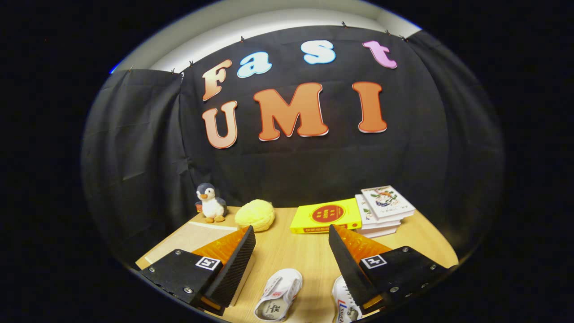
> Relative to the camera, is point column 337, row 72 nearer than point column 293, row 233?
no
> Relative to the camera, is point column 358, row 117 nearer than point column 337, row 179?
yes
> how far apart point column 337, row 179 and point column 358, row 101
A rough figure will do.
about 0.46 meters
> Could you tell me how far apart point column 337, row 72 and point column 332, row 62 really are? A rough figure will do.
about 0.09 meters
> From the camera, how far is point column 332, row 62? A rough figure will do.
about 0.55 meters
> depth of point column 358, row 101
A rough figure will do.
about 0.59 meters
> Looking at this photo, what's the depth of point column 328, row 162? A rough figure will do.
about 0.71 meters
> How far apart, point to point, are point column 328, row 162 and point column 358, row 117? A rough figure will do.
about 0.30 meters
